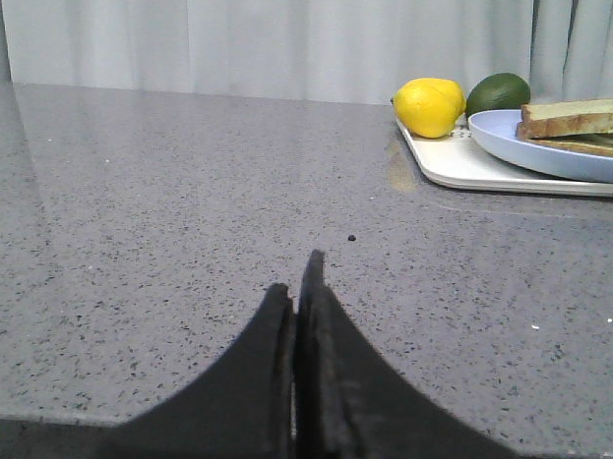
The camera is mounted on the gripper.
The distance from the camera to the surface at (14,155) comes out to 46.4 centimetres.
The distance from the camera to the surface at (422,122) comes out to 54.5 centimetres.
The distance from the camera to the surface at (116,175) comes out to 42.8 centimetres.
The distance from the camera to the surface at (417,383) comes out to 21.6 centimetres.
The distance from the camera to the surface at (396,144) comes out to 55.4 centimetres.
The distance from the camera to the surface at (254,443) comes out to 5.9 centimetres.
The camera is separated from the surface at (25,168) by 43.4 centimetres.
